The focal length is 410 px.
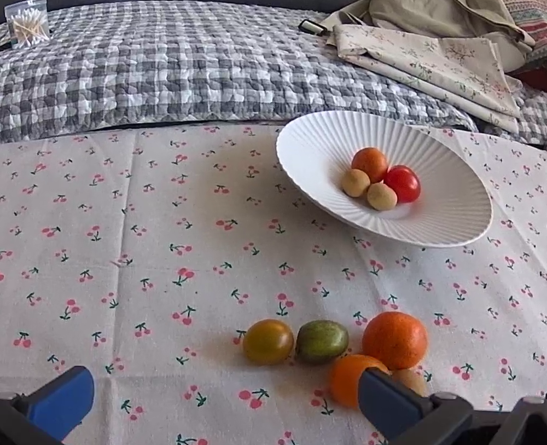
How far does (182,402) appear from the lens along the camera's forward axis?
22.2 cm

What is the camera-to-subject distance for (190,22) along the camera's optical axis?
0.65 meters

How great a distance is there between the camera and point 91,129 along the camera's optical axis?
45.0cm

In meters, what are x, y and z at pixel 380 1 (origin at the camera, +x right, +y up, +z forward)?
(0.246, 0.493, 0.788)

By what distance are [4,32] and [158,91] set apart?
569 mm

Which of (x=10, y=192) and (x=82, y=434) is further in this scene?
(x=10, y=192)

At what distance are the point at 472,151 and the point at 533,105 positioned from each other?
0.808 feet

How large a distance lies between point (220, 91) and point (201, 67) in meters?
0.04

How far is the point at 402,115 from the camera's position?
51.2cm

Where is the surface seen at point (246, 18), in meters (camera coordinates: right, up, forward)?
(-0.043, 0.406, 0.737)

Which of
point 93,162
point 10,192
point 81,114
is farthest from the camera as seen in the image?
point 81,114

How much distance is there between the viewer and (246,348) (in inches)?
9.61

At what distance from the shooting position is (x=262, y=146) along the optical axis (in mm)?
442

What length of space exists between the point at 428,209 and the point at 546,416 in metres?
0.32

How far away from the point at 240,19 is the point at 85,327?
2.220ft

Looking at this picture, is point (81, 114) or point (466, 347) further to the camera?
point (81, 114)

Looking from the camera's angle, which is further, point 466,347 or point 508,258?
point 508,258

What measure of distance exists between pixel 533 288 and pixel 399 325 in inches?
7.82

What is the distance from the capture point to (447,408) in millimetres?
85

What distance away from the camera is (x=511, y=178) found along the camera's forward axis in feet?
1.58

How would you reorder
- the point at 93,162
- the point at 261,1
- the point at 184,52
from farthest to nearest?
the point at 261,1, the point at 184,52, the point at 93,162

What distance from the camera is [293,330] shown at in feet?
0.90

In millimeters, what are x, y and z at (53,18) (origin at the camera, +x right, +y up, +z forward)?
(-438, 448, 689)
